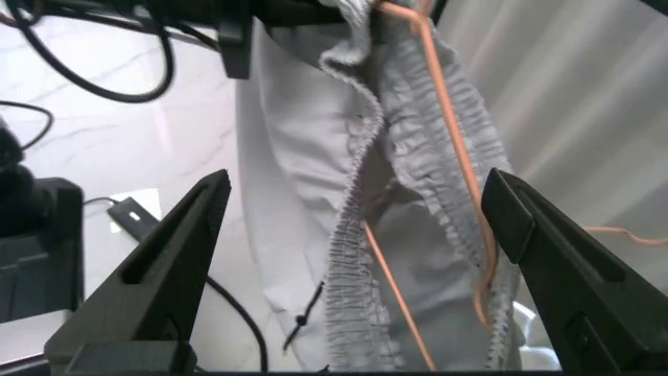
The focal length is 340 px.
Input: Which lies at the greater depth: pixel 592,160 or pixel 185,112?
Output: From the camera's viewpoint, the farther of pixel 592,160 and pixel 185,112 is pixel 185,112.
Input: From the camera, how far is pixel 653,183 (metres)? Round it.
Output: From the viewpoint of this photo, pixel 653,183 is 0.8 metres away.
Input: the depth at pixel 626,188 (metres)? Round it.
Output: Measured from the camera, pixel 626,188 is 0.9 metres away.
